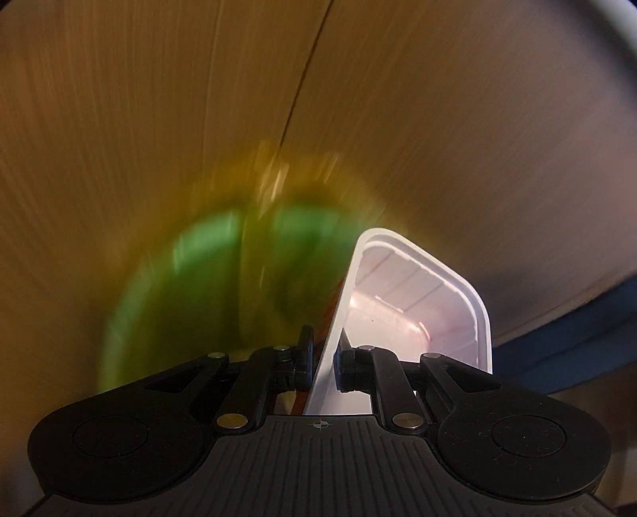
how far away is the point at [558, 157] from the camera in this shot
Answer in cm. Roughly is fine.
17 centimeters

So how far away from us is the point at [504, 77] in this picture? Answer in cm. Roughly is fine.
14 centimeters

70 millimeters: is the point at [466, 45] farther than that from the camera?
yes

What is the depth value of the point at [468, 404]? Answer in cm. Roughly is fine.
6 centimeters

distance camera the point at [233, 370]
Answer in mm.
89 millimeters

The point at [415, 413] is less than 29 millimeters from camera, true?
no

